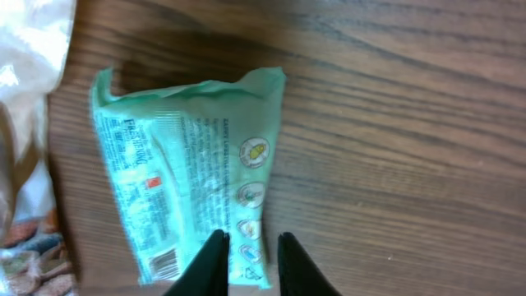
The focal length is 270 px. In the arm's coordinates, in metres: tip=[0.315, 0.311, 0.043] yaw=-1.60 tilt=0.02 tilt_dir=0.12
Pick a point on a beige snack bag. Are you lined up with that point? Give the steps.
Beige snack bag: pixel (35, 20)
Where the gripper would land: (260, 208)
Offset right in the image ≈ -0.077 m
Offset up in the image ≈ 0.073 m
Image right, in the arm's axes = (cos(yaw), sin(yaw)) = (cos(-1.60), sin(-1.60)) = (-0.029, -1.000)
Image up, in the arm's axes = (-sin(yaw), cos(yaw)) = (1.000, -0.029)
Move = offset right × image right + offset up × image up = -0.077 × (-0.029, -1.000) + 0.073 × (1.000, -0.029) = (0.075, 0.075) m
New position = tip + move = (0.315, 0.311) + (0.075, 0.075) = (0.390, 0.386) m
Distance to move = √(0.075² + 0.075²) = 0.106 m
Lined up (within 0.02 m)? 0.106 ≥ 0.02, so no
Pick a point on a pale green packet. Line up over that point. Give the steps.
Pale green packet: pixel (189, 135)
Where the gripper would land: (260, 208)
Offset right in the image ≈ -0.026 m
Offset up in the image ≈ 0.034 m
Image right, in the arm's axes = (cos(yaw), sin(yaw)) = (cos(-1.60), sin(-1.60)) = (-0.029, -1.000)
Image up, in the arm's axes = (-sin(yaw), cos(yaw)) = (1.000, -0.029)
Move = offset right × image right + offset up × image up = -0.026 × (-0.029, -1.000) + 0.034 × (1.000, -0.029) = (0.035, 0.025) m
New position = tip + move = (0.315, 0.311) + (0.035, 0.025) = (0.350, 0.336) m
Distance to move = √(0.035² + 0.025²) = 0.043 m
Lined up before the move (within 0.02 m)? 0.043 ≥ 0.02, so no
